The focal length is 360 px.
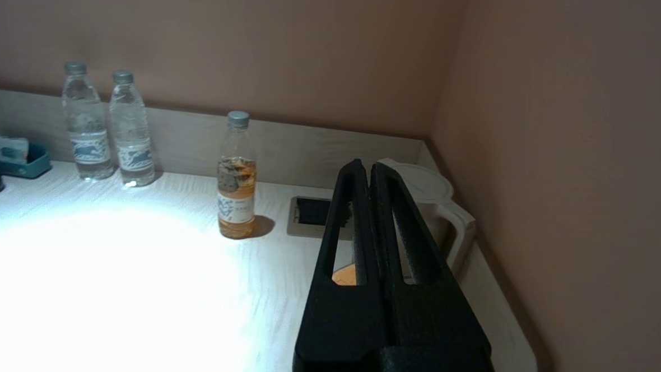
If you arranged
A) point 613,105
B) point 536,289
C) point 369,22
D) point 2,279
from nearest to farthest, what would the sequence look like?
1. point 613,105
2. point 536,289
3. point 2,279
4. point 369,22

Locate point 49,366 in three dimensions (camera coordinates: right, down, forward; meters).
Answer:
(-0.338, 0.217, 0.441)

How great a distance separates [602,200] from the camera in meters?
0.323

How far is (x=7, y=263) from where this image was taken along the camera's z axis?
0.560 m

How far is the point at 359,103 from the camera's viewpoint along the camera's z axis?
2.495ft

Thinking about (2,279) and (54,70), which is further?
(54,70)

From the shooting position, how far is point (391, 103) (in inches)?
29.80

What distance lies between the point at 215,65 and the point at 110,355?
524 millimetres

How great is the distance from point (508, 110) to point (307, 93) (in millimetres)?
402

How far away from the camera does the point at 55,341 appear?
1.534 ft

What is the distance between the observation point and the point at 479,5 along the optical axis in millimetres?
600

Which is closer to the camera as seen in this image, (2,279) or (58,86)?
(2,279)

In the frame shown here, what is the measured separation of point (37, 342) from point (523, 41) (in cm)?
73.3

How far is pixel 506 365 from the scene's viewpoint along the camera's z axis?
0.406 metres

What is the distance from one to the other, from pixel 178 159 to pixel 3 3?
0.391 metres

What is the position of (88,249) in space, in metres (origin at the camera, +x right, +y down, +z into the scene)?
(-0.399, 0.105, 0.604)

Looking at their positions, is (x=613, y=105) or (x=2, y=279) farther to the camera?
(x=2, y=279)

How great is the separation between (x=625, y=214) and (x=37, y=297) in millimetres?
712

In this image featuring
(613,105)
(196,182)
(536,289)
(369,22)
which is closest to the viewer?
(613,105)

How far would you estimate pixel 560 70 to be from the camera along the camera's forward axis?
393 millimetres

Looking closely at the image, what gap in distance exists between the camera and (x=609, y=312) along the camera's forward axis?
12.05 inches

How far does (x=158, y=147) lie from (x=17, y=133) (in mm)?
285

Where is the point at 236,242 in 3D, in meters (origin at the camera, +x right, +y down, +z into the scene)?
(-0.172, 0.103, 0.661)
